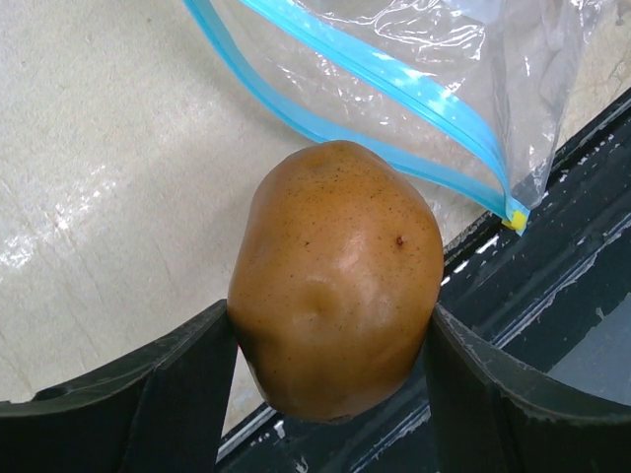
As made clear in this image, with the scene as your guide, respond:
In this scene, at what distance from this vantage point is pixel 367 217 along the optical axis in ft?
0.393

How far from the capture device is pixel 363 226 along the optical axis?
0.389ft

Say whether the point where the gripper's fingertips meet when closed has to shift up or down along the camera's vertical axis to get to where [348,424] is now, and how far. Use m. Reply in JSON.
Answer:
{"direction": "down", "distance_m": 0.090}

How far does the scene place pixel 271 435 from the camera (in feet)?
0.814

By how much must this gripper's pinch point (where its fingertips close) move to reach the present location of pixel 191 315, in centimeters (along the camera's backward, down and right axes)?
(-7.8, 1.6, -6.9)

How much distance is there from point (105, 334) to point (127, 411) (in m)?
0.161

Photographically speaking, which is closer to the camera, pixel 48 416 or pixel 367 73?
pixel 48 416

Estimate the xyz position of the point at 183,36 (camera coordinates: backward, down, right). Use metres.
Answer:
(-0.201, -0.092, -0.060)

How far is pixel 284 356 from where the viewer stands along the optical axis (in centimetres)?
11.8

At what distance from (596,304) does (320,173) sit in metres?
0.265

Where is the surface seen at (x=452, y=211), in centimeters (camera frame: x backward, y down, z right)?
(-25.3, -1.5, 8.4)

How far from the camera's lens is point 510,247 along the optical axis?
0.867 ft

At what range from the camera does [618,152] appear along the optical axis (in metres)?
0.273

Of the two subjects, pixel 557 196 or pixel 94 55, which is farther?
pixel 557 196

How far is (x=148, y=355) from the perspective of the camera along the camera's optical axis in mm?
96

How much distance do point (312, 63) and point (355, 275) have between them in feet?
0.464

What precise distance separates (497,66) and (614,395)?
0.875 ft

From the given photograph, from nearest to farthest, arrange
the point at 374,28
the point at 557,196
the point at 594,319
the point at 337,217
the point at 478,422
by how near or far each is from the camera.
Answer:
the point at 478,422 < the point at 337,217 < the point at 374,28 < the point at 557,196 < the point at 594,319

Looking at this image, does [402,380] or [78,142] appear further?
[78,142]

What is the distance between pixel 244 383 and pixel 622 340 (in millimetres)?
279

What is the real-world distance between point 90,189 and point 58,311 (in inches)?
2.37

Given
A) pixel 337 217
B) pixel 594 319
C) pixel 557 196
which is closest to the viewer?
pixel 337 217

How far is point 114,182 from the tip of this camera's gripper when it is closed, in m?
0.125

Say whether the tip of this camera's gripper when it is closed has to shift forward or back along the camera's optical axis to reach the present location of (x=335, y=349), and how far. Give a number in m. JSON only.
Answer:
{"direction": "back", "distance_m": 0.033}

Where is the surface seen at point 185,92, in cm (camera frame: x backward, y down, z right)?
(-20.6, -6.8, -6.0)

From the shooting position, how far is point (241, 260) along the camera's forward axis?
132mm

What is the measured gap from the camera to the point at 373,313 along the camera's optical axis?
0.115 meters
